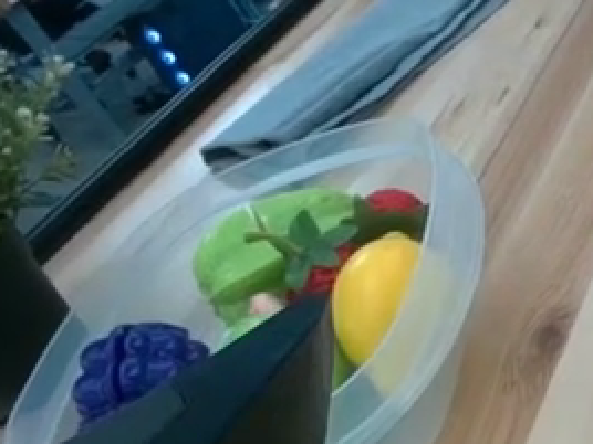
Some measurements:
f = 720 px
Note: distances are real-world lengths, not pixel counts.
What's the spatial distance between the point at 503,228 and the point at 372,109?
17.4 centimetres

Which sits in front relative to the camera, the point at 5,186 or the point at 129,378?
the point at 129,378

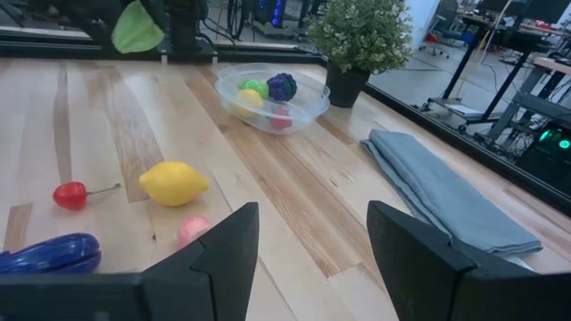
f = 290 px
What's the spatial distance between the point at 532,58 and the point at 109,296?
368.1 centimetres

Which sits in front relative to the camera, the point at 109,296 or the point at 230,60?
the point at 109,296

